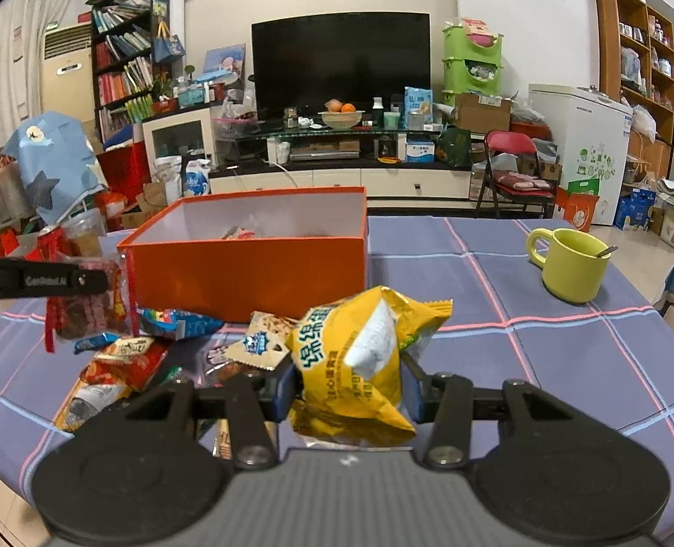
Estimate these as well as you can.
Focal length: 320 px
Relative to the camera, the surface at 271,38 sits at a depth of 1506 mm.
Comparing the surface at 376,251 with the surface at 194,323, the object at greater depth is the surface at 376,251.
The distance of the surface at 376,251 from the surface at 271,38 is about 1727 mm.
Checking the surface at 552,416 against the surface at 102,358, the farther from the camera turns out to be the surface at 102,358.
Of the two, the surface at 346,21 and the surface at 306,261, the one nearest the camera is the surface at 306,261.
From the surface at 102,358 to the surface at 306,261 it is 230 mm.
